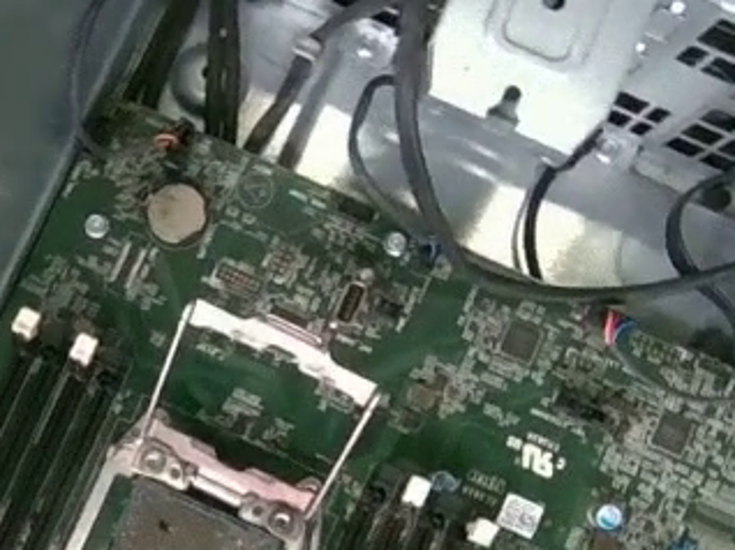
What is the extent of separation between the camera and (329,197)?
317 millimetres

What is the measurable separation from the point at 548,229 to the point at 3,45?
195 millimetres

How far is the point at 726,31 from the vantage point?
0.265 m

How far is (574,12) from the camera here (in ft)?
0.813

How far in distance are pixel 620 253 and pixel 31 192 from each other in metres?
0.203

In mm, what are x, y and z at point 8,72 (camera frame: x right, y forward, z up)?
(-94, 236, 53)

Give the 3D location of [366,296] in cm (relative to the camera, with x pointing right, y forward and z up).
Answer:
(-0.1, 30.9, -0.8)

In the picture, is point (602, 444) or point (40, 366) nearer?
point (40, 366)

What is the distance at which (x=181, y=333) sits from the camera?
29.9 cm

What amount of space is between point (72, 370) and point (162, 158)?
0.259ft

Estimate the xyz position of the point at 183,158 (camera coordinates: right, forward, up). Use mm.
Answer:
(-63, 313, 40)

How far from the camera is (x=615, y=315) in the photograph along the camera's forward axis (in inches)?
11.90

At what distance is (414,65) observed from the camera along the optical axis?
252mm

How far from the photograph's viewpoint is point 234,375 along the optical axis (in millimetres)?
303

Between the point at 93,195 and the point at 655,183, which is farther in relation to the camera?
the point at 655,183

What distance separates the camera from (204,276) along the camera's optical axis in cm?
30.7

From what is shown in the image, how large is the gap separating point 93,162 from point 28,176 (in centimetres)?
3.3

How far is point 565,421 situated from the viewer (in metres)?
0.313

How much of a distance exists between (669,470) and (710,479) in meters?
0.014

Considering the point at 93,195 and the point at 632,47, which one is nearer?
the point at 632,47

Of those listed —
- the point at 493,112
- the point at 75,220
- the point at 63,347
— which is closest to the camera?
the point at 493,112

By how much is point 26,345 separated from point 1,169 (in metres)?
0.061

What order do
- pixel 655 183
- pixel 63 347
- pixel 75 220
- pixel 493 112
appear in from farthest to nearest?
pixel 655 183, pixel 75 220, pixel 63 347, pixel 493 112
